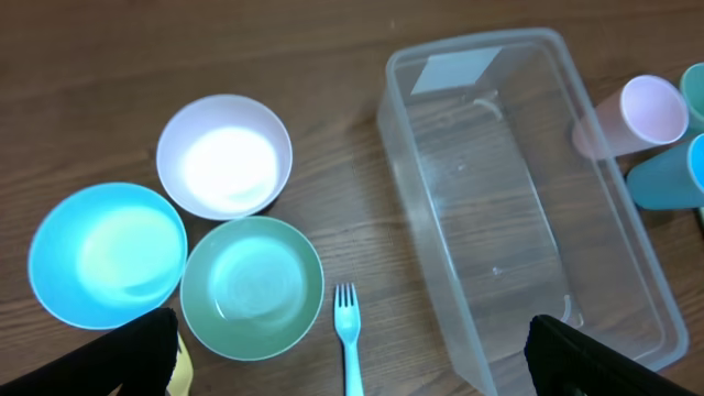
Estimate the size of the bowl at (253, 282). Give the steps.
Physical size ≈ 12.1 cm
Edges: (252, 217), (252, 360)
Size in pixels = 360 − 217 = 143 px
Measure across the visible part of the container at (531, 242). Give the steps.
Physical size ≈ 20.1 cm
Edges: (415, 247), (623, 179)
Size in pixels = √((623 − 415)² + (247 − 179)²) = 219 px
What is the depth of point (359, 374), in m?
0.339
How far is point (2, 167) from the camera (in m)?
0.338
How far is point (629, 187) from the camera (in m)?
0.435
